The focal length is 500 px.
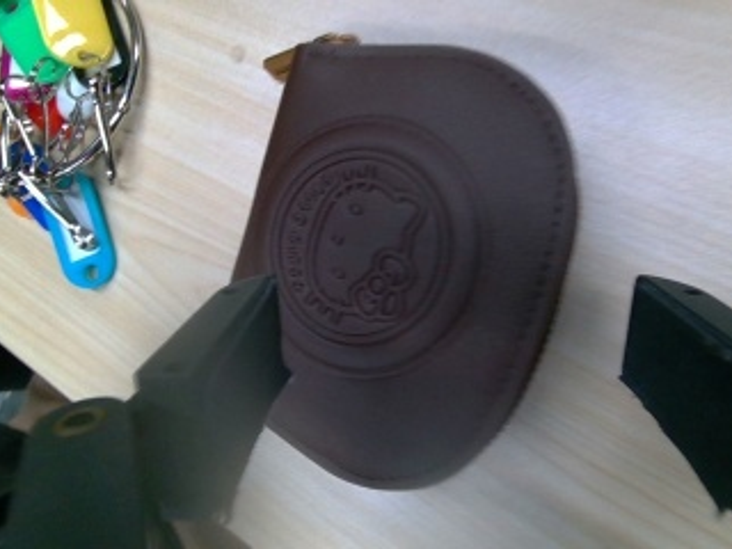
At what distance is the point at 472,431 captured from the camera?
113mm

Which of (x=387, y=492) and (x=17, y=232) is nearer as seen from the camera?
(x=387, y=492)

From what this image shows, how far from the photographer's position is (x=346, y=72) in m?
0.128

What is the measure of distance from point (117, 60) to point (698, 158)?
0.198 meters

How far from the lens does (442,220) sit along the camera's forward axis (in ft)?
0.379

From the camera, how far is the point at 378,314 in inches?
4.81

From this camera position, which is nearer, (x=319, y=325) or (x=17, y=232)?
(x=319, y=325)

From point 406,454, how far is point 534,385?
0.040 metres

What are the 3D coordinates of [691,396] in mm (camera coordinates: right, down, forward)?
(51, 19, 74)

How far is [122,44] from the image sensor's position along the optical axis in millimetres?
194

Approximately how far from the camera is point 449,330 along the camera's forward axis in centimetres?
11.5

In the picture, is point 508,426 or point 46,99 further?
point 46,99

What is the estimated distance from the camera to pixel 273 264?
137 mm

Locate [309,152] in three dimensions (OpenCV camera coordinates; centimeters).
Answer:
(-1.4, -3.2, 13.2)

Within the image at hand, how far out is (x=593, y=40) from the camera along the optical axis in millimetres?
124

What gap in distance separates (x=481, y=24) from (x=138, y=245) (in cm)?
14.5

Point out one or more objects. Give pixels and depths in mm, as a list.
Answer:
- brown leather pouch (417, 264): 118 mm
- keys (37, 104): 202 mm

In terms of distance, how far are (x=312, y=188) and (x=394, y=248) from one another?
0.028 m
